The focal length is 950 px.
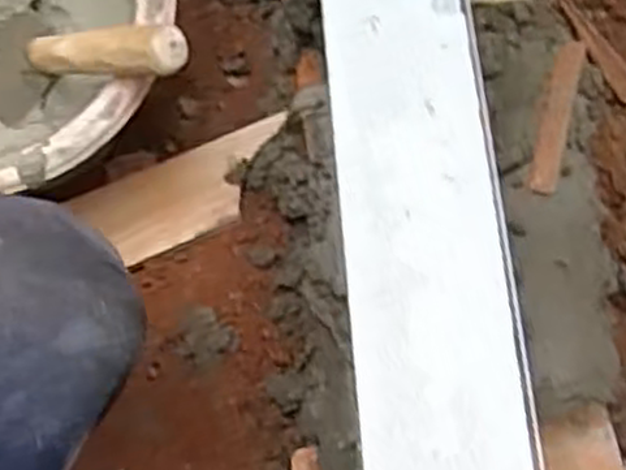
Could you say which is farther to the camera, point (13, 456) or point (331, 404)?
point (331, 404)

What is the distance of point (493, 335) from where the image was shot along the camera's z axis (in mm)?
425

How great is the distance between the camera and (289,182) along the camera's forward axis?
0.722 metres

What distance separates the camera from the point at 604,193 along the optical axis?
0.686m

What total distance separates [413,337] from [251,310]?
0.970 feet

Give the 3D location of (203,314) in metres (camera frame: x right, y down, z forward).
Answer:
(-0.078, 0.057, 0.696)

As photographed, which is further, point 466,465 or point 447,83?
point 447,83

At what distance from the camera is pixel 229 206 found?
0.754 meters

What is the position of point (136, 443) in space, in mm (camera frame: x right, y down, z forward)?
(-126, 150, 705)

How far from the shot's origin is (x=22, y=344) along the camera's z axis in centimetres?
40.5

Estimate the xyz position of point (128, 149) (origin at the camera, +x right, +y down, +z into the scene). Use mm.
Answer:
(-152, -72, 803)

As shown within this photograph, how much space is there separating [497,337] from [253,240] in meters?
0.345

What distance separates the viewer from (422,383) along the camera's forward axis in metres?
0.426

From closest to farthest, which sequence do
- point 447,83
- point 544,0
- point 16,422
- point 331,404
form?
point 16,422 < point 447,83 < point 331,404 < point 544,0

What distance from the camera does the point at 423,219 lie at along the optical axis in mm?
452

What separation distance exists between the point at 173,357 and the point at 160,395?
0.028 metres

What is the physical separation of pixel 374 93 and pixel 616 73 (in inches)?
12.13

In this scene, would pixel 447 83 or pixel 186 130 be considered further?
pixel 186 130

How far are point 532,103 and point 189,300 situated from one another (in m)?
0.301

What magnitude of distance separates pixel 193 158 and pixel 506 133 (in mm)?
251

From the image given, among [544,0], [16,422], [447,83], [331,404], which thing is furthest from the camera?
[544,0]

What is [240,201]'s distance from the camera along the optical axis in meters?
0.755

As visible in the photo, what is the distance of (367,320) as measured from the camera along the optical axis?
431 mm
